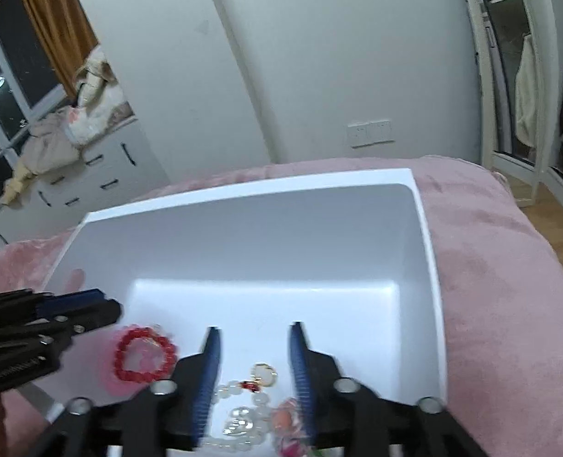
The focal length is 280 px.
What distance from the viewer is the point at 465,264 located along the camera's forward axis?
19.2cm

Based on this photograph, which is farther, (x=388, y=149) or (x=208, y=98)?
(x=388, y=149)

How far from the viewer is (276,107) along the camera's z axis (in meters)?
0.930

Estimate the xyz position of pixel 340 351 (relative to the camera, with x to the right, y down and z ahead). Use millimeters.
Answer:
(44, 87, 186)

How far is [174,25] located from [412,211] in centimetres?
83.4

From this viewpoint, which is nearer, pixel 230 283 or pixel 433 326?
pixel 433 326

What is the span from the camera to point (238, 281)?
0.808 feet

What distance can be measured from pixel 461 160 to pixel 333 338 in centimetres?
30.0

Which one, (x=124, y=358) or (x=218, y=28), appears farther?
(x=218, y=28)

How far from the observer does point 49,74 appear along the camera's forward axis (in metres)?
1.324

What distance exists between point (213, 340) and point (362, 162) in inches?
12.08

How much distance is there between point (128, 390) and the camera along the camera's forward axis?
0.189m

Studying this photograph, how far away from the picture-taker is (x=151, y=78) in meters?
0.721

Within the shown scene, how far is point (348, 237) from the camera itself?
0.187 m

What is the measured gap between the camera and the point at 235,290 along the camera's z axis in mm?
248

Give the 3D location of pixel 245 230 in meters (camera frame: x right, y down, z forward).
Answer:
(-0.026, 0.002, 0.202)

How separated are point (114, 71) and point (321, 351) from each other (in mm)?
953

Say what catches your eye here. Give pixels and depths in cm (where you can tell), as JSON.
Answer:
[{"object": "blurred multicoloured bracelet", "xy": [293, 452]}, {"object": "pink cushion", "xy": [509, 323]}, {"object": "red bead bracelet", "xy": [127, 351]}, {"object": "white bin", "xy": [256, 194], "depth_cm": 17.9}, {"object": "white pearl bracelet", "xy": [238, 420]}]
